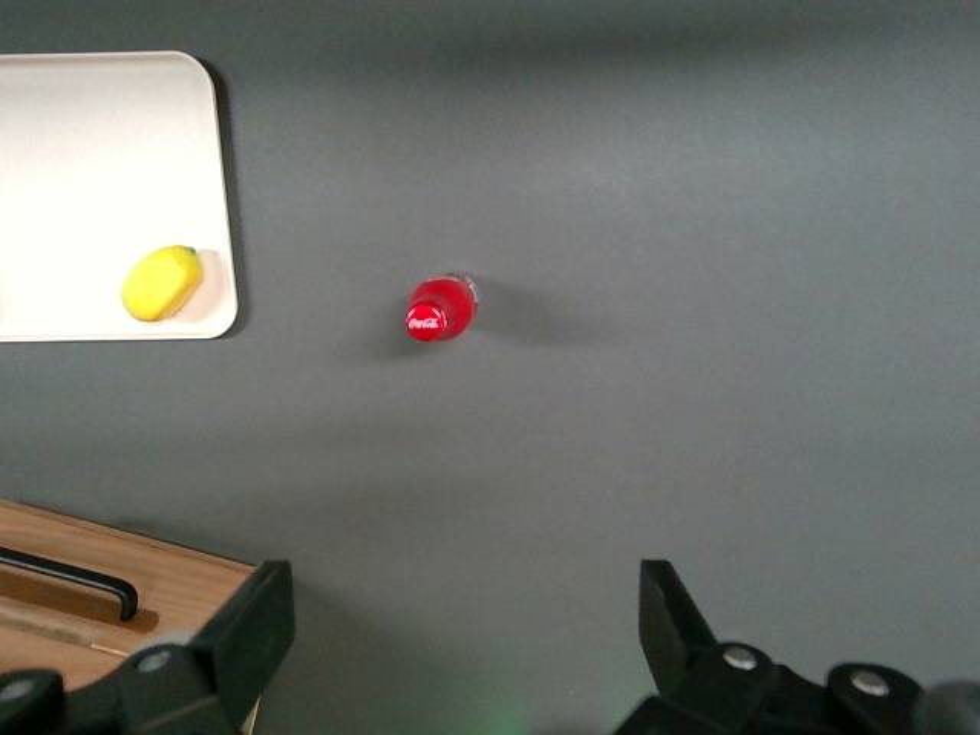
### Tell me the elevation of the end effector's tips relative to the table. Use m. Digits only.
0.444

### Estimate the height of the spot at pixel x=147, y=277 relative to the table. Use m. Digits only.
0.045

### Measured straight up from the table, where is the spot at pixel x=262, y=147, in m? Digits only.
0.000

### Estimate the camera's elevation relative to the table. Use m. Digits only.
0.586

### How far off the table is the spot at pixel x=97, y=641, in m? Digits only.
0.149

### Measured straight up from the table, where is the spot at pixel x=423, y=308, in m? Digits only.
0.185

